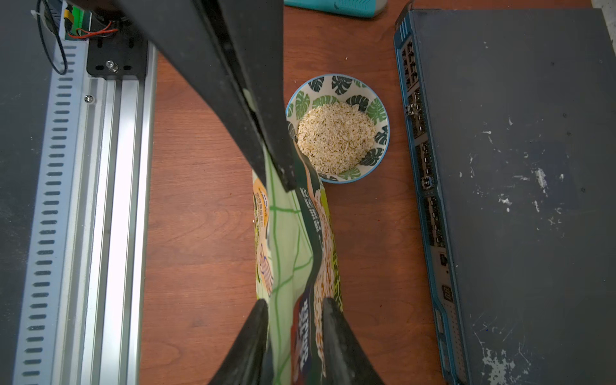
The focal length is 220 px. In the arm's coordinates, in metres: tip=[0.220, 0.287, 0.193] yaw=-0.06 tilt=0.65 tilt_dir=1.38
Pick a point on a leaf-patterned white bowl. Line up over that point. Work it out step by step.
Leaf-patterned white bowl: pixel (376, 109)
Going straight down, the gripper lands at: (284, 258)
Error right in the image ~ 0.105 m
Error up in the image ~ 0.167 m
Image right, in the arm's axes = (cos(yaw), sin(yaw)) = (cos(-0.06), sin(-0.06)) = (0.998, -0.060)
Image up, in the arm's axes = (-sin(yaw), cos(yaw)) = (0.060, 0.998)
Move = error right * image right + error up * image up = 0.105 * (0.998, -0.060) + 0.167 * (0.060, 0.998) = (0.115, 0.160) m
Goal = tip + move = (0.220, 0.287) + (0.115, 0.160) = (0.335, 0.447) m
Length of the move = sqrt(0.115**2 + 0.160**2) = 0.197 m
Already lined up (within 0.02 m)? 0.197 >= 0.02, so no
